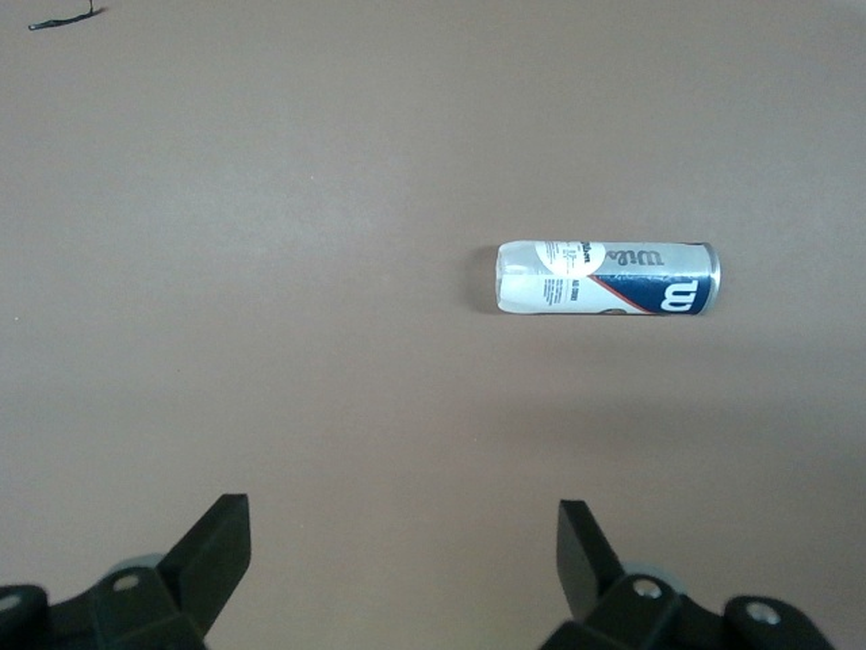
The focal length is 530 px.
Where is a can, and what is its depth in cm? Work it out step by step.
Position in the image: (647, 278)
Opposite edges: (497, 276), (718, 279)
Span in pixels = √((718 - 497)² + (279 - 276)²) = 221 px
Physical span ≈ 21.6 cm
Distance = focal length × physical span / span in pixels = 530 × 21.6 / 221 = 51.8 cm
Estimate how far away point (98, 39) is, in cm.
57.0
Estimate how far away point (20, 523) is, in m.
0.633
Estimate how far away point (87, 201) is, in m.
0.589
